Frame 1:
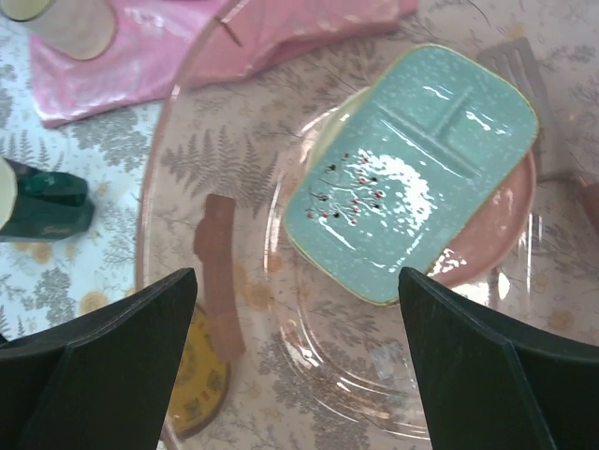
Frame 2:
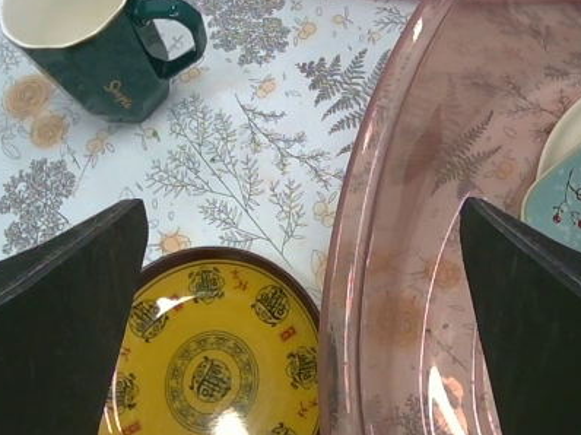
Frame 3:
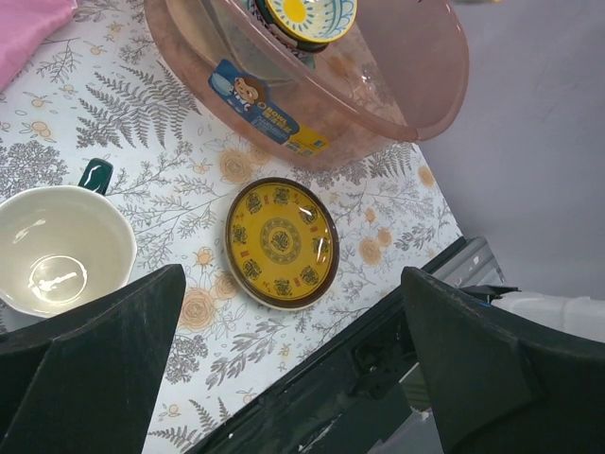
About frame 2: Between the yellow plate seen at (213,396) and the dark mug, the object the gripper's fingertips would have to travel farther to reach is the dark mug.
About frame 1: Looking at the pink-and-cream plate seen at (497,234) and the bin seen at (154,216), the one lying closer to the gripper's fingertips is the bin.
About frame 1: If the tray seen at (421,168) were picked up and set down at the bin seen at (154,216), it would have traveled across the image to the left.
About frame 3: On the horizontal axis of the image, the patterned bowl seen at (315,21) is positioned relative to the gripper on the right.
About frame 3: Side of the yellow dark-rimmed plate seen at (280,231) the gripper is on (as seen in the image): right
